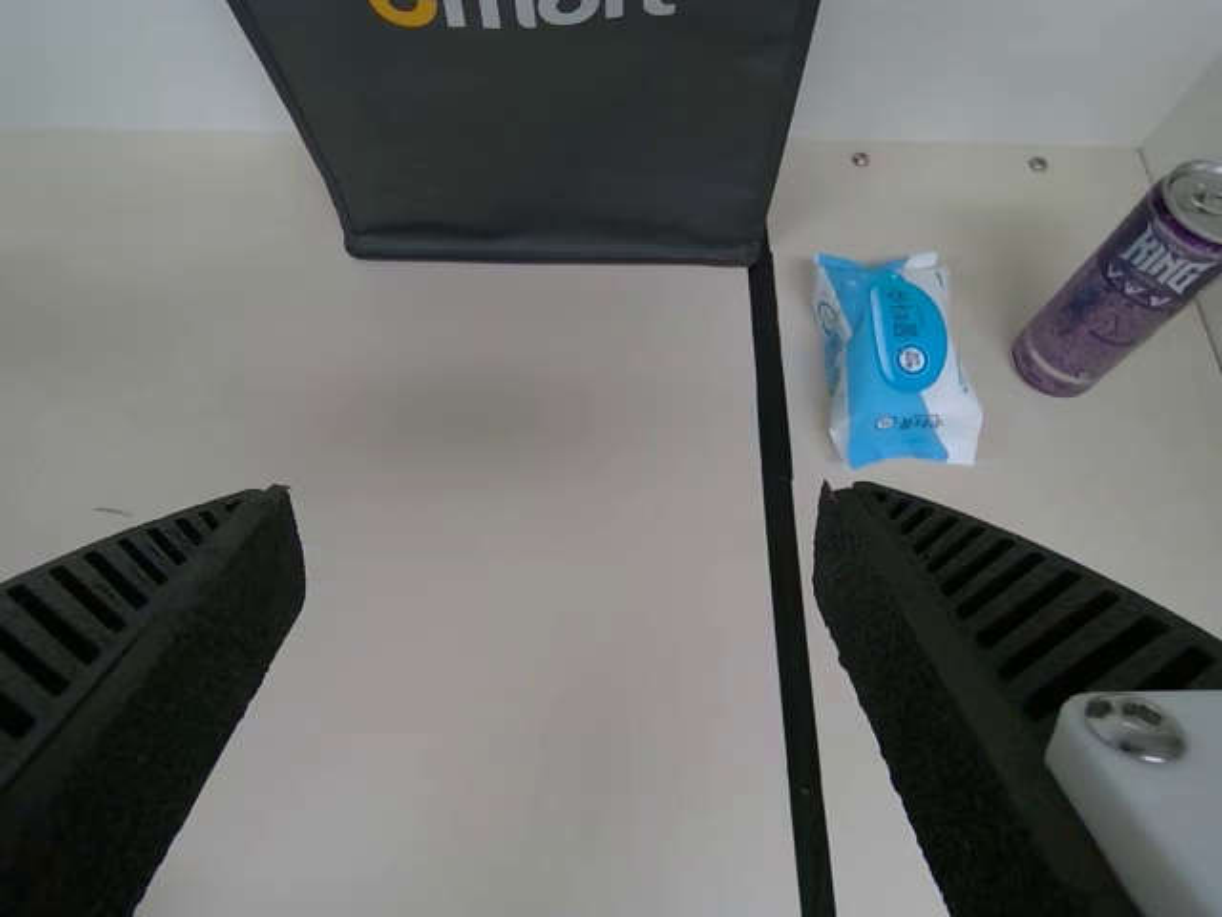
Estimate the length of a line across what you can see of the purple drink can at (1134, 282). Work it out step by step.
True size ≈ 5.6 cm
Edge pixels: (1097, 248), (1174, 318)
Size in pixels = √((1174 − 1097)² + (318 − 248)²) = 104 px
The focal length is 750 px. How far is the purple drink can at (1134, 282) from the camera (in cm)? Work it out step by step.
Depth = focal length × true size / size in pixels = 750 × 5.6 / 104 = 40.4 cm
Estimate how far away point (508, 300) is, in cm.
52.0
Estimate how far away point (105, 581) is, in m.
0.085
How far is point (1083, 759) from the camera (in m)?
0.060
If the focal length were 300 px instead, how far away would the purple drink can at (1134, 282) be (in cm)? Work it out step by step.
Depth = focal length × true size / size in pixels = 300 × 5.6 / 104 = 16.2 cm
